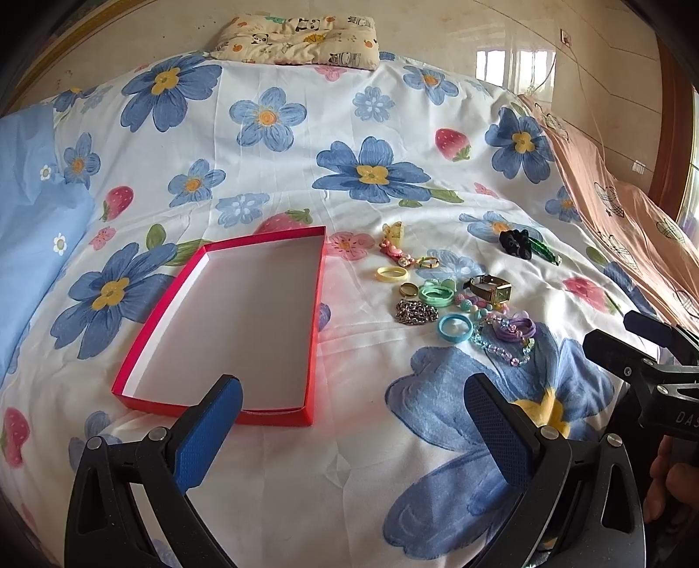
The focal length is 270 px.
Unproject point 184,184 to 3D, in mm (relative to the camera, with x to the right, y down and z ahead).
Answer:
(-398, -268, 497)

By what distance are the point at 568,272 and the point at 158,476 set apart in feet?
1.74

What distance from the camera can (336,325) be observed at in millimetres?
272

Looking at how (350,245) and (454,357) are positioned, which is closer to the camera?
(454,357)

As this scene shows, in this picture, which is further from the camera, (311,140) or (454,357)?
(311,140)

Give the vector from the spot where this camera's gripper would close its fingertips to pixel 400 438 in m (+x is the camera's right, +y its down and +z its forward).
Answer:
(0.032, 0.060, 0.036)

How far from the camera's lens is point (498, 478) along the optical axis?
14.4 centimetres

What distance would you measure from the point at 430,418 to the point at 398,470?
1.81 inches

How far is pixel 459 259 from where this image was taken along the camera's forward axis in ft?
1.22

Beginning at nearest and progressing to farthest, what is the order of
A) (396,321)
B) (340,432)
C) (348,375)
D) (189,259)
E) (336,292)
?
(340,432)
(348,375)
(396,321)
(336,292)
(189,259)

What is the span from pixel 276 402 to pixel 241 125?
1.935 ft

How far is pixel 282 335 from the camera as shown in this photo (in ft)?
0.86

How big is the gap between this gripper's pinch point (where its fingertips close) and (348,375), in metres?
0.10

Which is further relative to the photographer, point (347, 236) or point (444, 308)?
point (347, 236)

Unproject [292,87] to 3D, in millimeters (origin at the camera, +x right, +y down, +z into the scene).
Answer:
(-148, -508, 485)

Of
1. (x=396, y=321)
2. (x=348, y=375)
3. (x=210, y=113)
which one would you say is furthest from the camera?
(x=210, y=113)

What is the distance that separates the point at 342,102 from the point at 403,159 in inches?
8.79

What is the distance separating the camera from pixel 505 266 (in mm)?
363

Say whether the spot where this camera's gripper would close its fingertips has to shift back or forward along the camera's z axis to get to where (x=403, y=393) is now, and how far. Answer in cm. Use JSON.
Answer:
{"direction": "forward", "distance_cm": 6.6}

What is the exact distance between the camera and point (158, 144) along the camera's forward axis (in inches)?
17.10

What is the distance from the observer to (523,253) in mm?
368

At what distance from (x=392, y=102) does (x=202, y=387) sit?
0.75 metres

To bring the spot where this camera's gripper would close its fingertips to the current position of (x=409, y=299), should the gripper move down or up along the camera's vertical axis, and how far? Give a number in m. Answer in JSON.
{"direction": "up", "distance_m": 0.035}

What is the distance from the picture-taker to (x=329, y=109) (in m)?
0.55

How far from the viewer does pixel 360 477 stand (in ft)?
0.48

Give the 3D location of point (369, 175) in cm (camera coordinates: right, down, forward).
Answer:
(3.6, -29.9, 60.2)

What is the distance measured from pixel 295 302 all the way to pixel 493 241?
1.127 feet
